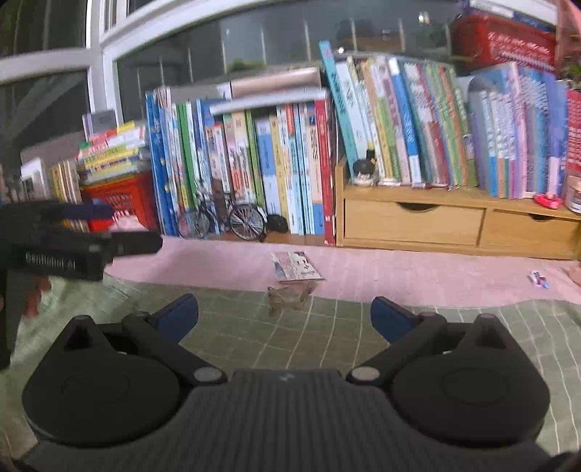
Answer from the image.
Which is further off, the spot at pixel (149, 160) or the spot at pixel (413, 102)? When the spot at pixel (149, 160) and the spot at pixel (413, 102) are compared by camera distance, the farther is the spot at pixel (149, 160).
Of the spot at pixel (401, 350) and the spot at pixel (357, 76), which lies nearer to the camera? From the camera's viewpoint, the closer of the spot at pixel (401, 350) and the spot at pixel (357, 76) is the spot at pixel (401, 350).
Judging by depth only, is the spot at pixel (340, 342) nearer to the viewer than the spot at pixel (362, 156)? Yes
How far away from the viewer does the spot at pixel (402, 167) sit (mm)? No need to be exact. The distance from the camera to the spot at pixel (402, 167) comes out to 412 millimeters.
